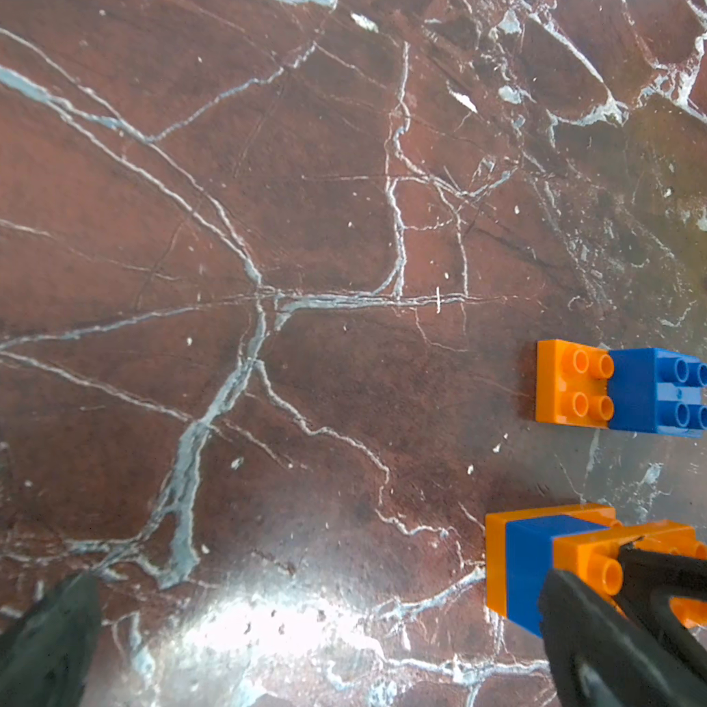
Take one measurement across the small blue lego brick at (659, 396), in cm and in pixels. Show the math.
Real size ≈ 3.1 cm
Edges: (657, 432), (662, 349)
Apparent size = sqrt((662 - 657)^2 + (432 - 349)^2) = 83 px
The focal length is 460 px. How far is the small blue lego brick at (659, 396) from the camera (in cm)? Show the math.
Distance from the camera = focal length * real size / apparent size = 460 * 3.1 / 83 = 17.2 cm
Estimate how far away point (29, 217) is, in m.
0.117
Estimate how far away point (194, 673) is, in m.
0.125
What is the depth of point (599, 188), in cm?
22.1
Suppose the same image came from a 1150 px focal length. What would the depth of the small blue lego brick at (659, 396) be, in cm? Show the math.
Distance from the camera = focal length * real size / apparent size = 1150 * 3.1 / 83 = 43.0 cm
